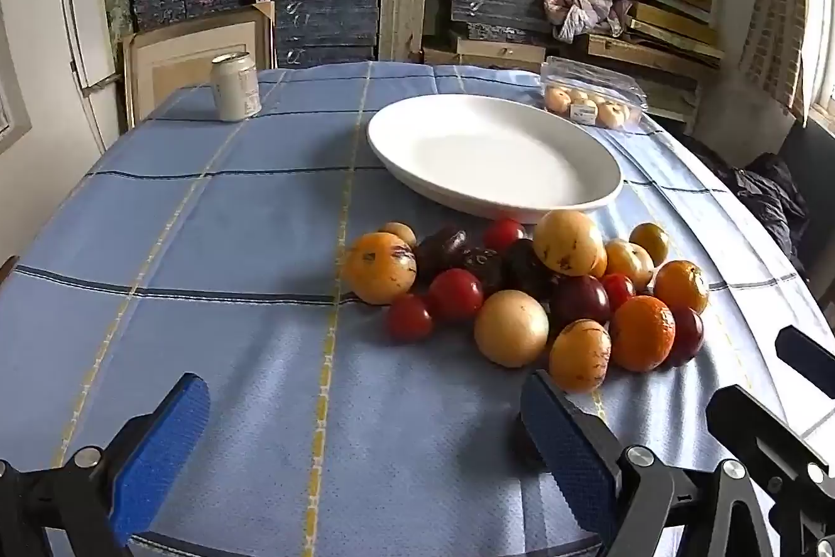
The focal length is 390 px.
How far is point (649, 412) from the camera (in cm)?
17.5
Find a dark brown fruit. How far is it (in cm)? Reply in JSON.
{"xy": [440, 250], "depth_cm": 24.0}
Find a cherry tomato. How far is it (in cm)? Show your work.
Position in the image: (453, 293)
Edges: (430, 305), (481, 285)
Size in the image = √((481 − 430)² + (305 − 285)²) = 55 px
Real size ≈ 3.1 cm
Depth = focal length × real size ÷ size in the image = 390 × 3.1 ÷ 55 = 22.0 cm
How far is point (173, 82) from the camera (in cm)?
123.8
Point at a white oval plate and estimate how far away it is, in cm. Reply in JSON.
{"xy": [485, 156], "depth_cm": 37.9}
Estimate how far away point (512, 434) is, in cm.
17.9
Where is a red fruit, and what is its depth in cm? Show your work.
Position in the image: (408, 319)
Edges: (399, 296), (416, 340)
Size in the image = √((416 − 399)² + (340 − 296)²) = 47 px
Real size ≈ 2.7 cm
Depth = focal length × real size ÷ size in the image = 390 × 2.7 ÷ 47 = 22.4 cm
